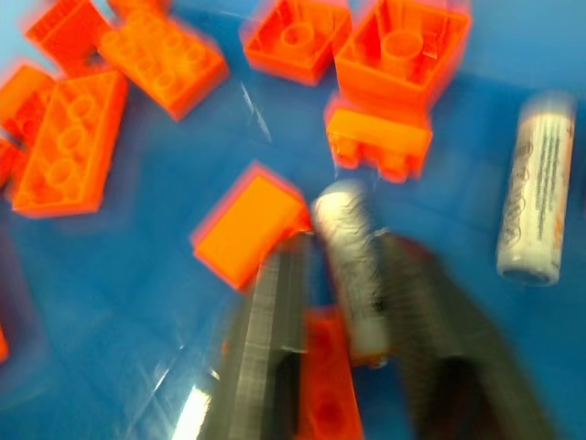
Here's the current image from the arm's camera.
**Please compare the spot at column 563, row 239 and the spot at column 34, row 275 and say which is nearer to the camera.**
The spot at column 563, row 239.

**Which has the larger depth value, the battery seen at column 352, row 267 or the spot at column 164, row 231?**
The spot at column 164, row 231.

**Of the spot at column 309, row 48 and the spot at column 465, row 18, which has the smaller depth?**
The spot at column 465, row 18.

